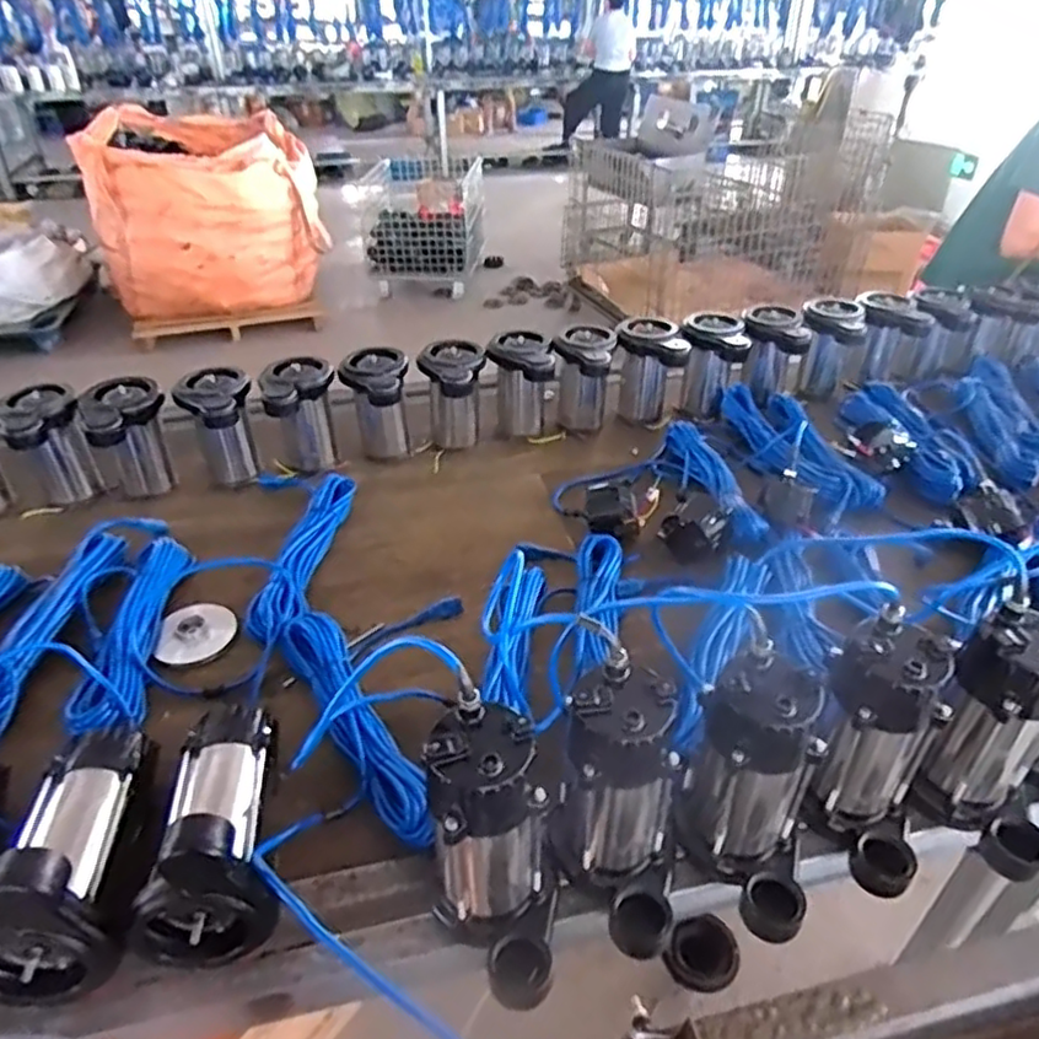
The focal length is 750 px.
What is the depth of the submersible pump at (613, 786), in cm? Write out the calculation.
Edge pixels: (627, 655), (617, 947)
Actual size: about 25.9 cm
Size in pixels = sqrt((627 - 617)^2 + (947 - 655)^2) = 292 px
Distance from the camera = focal length * actual size / size in pixels = 750 * 25.9 / 292 = 66.5 cm
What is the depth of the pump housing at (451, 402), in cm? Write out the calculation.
Edge pixels: (451, 339), (451, 450)
Actual size: about 20.9 cm
Size in pixels = 450 - 339 = 111 px
Distance from the camera = focal length * actual size / size in pixels = 750 * 20.9 / 111 = 141.2 cm
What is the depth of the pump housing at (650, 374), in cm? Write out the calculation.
Edge pixels: (650, 316), (652, 428)
Actual size: about 22.3 cm
Size in pixels = sqrt((652 - 650)^2 + (428 - 316)^2) = 112 px
Distance from the camera = focal length * actual size / size in pixels = 750 * 22.3 / 112 = 149.3 cm
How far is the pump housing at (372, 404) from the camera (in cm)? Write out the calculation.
Edge pixels: (375, 346), (378, 461)
Actual size: about 21.0 cm
Size in pixels = sqrt((378 - 375)^2 + (461 - 346)^2) = 115 px
Distance from the camera = focal length * actual size / size in pixels = 750 * 21.0 / 115 = 137.0 cm
